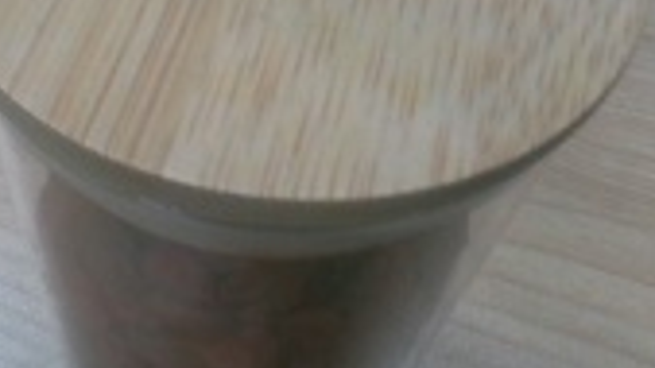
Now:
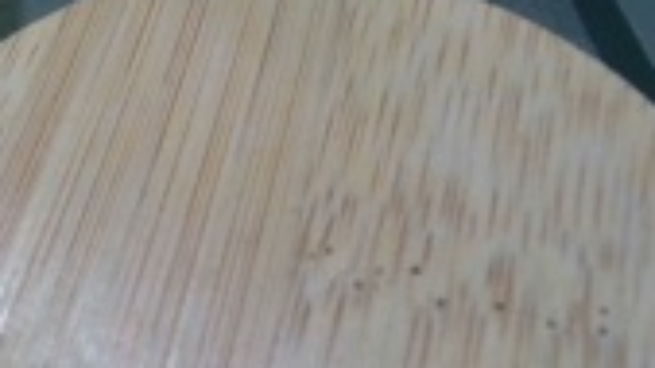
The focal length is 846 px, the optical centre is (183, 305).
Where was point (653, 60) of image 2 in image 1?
out of view
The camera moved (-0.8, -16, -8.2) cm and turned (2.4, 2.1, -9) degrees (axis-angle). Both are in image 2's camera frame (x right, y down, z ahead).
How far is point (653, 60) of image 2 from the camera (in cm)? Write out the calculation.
In image 1: out of view, so can't triangulate
Estimated depth: about 17.5 cm
